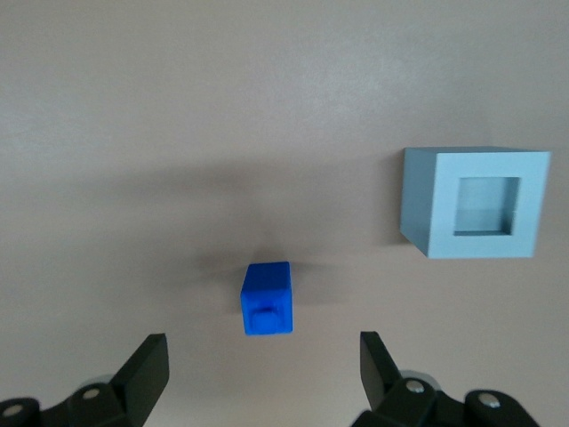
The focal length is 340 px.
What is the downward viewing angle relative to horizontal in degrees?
75
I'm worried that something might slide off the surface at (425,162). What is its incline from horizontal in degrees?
90
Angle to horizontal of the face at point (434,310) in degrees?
0
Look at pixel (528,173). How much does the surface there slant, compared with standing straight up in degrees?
89
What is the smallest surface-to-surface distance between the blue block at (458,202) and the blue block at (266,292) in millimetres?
119
